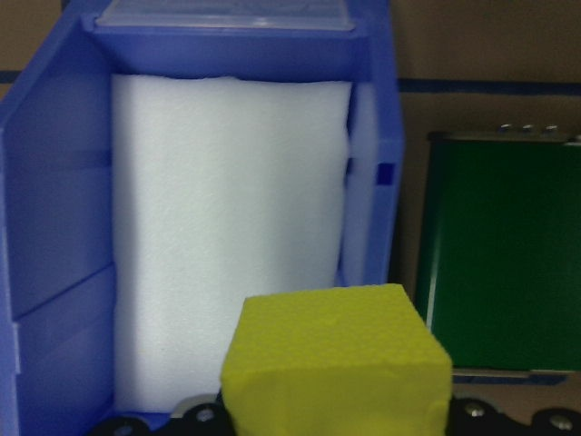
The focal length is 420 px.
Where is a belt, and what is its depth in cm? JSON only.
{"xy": [498, 254], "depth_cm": 27.3}
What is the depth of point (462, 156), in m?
0.265
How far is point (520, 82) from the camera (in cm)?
32.2
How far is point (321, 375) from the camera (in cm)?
10.8
